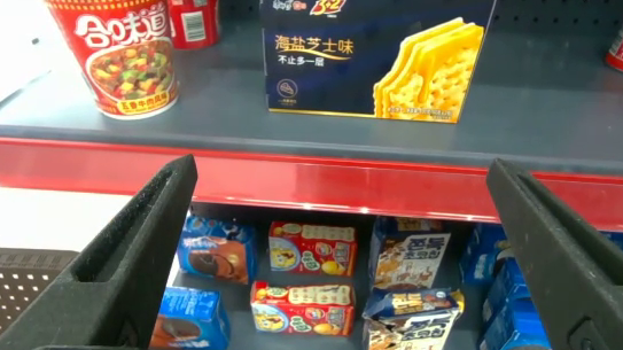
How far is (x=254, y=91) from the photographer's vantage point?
1.209 feet

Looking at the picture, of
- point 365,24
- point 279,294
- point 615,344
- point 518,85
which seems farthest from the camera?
point 279,294

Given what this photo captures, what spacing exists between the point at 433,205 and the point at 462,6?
15.2 centimetres

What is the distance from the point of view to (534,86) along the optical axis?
378mm

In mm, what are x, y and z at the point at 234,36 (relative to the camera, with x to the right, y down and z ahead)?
(-96, -172, 471)

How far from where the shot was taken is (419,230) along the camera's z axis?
558 millimetres

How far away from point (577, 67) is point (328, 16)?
1.010ft

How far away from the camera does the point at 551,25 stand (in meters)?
0.479

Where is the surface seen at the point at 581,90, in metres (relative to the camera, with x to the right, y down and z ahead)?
(0.269, -0.084, 0.371)

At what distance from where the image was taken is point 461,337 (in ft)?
1.896

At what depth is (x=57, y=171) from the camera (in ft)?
1.101

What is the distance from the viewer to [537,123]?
12.96 inches

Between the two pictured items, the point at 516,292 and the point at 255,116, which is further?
the point at 516,292

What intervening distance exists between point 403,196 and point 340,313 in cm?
29.2

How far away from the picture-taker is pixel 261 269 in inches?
25.89

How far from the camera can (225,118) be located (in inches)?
13.10

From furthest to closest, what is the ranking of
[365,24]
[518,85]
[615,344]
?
[518,85]
[365,24]
[615,344]

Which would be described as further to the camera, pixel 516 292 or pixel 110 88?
pixel 516 292

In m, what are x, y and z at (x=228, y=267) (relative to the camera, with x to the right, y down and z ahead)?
(-0.139, 0.158, 0.625)

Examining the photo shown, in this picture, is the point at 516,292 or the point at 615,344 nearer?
the point at 615,344

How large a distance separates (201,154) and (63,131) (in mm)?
125

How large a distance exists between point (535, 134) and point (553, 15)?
0.259 meters

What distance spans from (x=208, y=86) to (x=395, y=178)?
0.205 meters
